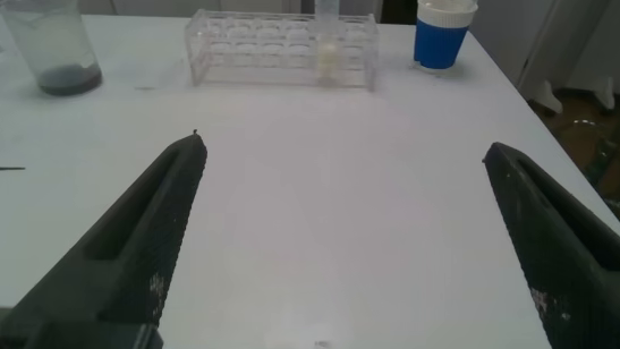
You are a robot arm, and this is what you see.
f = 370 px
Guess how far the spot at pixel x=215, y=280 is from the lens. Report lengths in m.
Roughly 0.274 meters from the viewpoint.

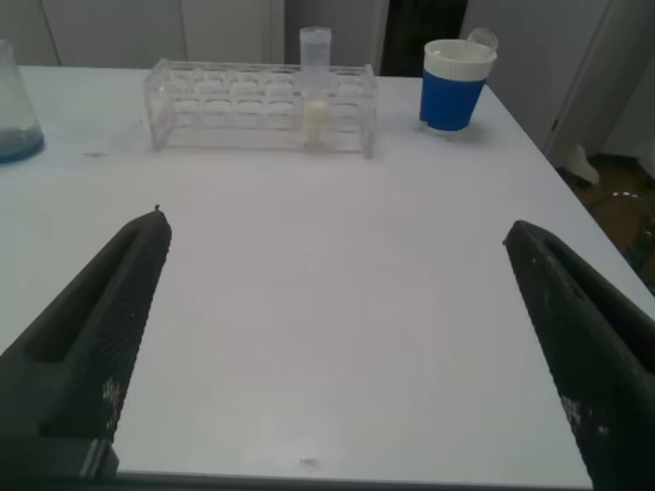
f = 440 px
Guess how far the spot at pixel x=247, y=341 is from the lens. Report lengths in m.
Roughly 0.293 meters from the viewpoint.

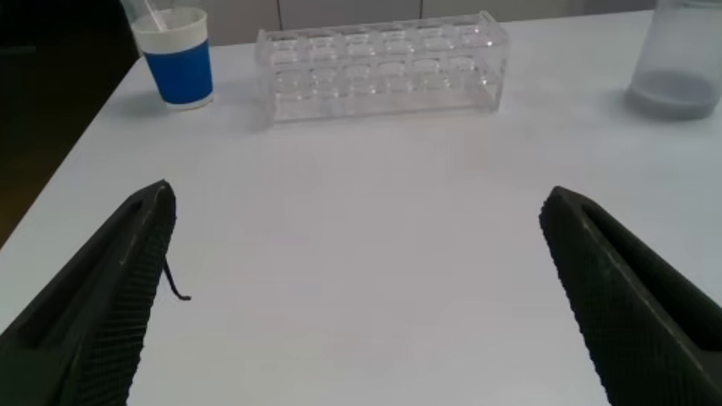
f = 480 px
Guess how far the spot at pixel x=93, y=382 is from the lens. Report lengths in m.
Roughly 0.070 meters from the viewpoint.

